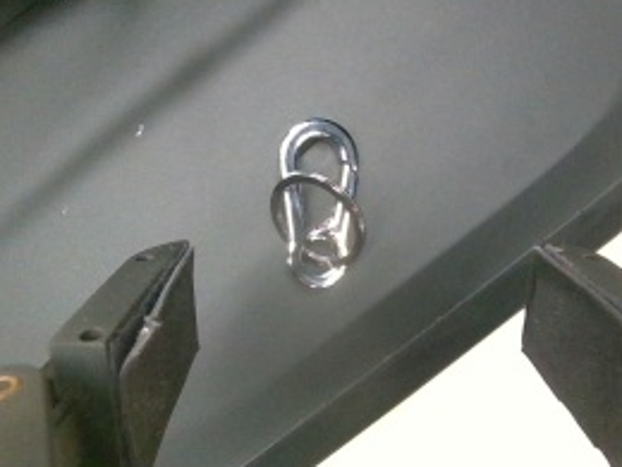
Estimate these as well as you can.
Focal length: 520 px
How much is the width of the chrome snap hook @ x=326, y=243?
Approximately 2.6 cm.
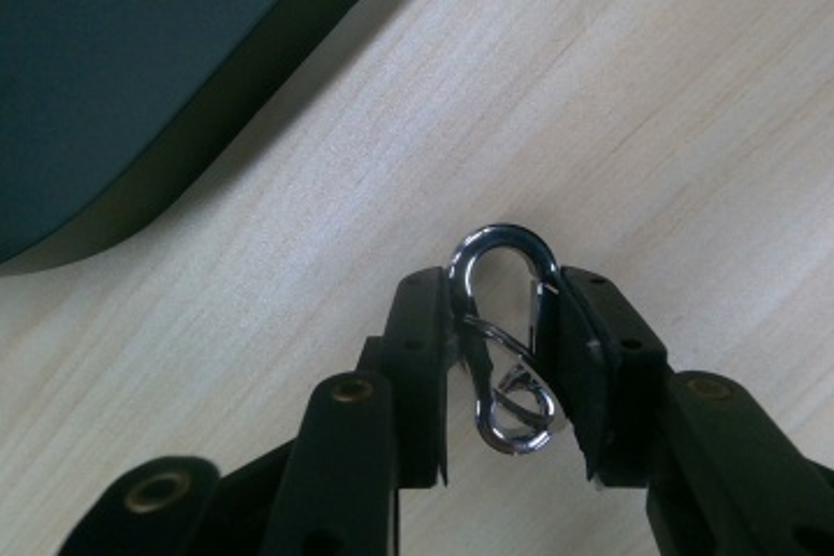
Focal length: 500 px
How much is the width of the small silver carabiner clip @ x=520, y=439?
Approximately 1.8 cm.
